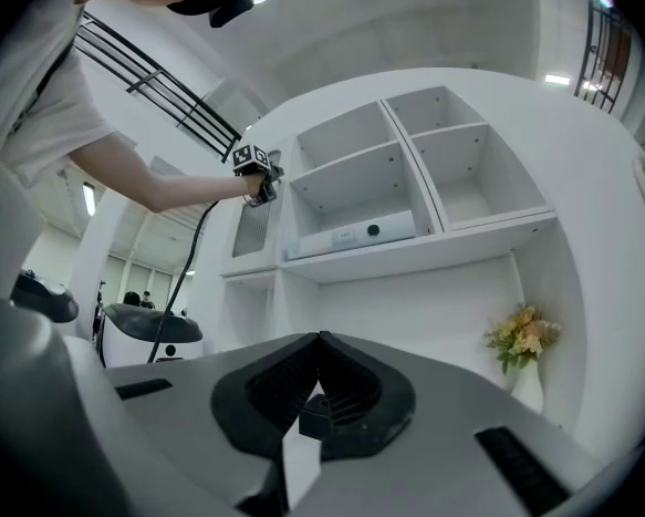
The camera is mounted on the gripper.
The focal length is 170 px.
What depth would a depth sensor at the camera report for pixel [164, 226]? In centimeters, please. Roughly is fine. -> 233 cm.
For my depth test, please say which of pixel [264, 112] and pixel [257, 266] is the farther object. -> Pixel [264, 112].
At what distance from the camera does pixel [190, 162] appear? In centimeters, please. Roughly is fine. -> 130 cm.
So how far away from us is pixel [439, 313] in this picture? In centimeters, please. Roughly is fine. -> 42 cm.
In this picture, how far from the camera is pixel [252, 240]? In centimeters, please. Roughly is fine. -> 53 cm.
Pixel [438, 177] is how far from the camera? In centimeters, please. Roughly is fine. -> 50 cm.
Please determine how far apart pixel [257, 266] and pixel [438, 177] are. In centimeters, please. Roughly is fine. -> 69 cm.
